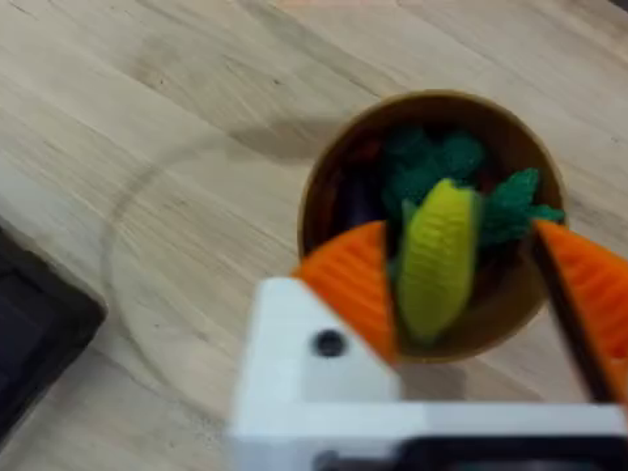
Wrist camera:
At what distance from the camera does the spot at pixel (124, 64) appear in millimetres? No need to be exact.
357 millimeters
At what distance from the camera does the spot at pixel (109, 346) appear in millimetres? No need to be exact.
346 millimeters
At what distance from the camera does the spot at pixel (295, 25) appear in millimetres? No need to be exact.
351 millimeters
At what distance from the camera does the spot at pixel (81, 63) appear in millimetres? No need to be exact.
359 millimeters
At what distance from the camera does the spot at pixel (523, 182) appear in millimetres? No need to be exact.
240 millimeters
